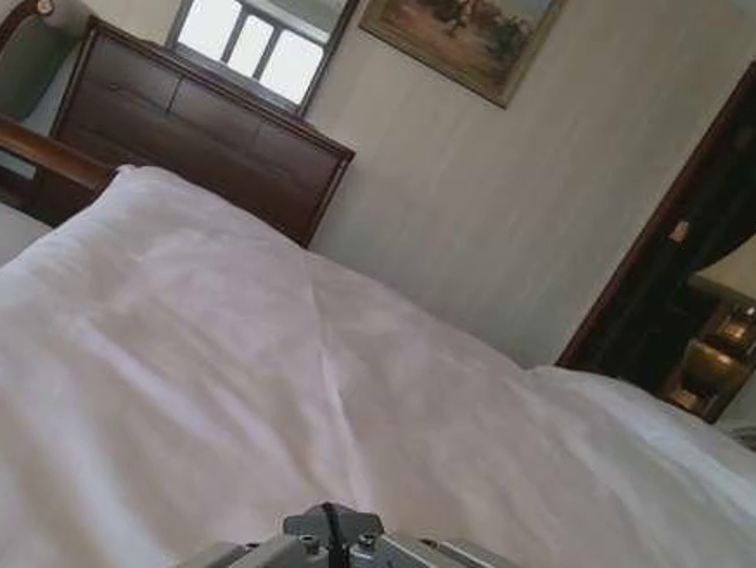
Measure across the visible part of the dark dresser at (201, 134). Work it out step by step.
Real span: about 109.9 cm
Edges: (75, 81), (333, 191)
Span in the image = sqrt((333 - 75)^2 + (191 - 81)^2) = 280 px
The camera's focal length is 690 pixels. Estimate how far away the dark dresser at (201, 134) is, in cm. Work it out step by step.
Depth = focal length * real span / span in the image = 690 * 109.9 / 280 = 270.8 cm
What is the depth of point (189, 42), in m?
3.004
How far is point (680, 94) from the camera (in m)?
3.231
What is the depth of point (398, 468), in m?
0.508
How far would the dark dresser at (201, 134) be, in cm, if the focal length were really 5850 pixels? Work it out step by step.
Depth = focal length * real span / span in the image = 5850 * 109.9 / 280 = 2296.1 cm
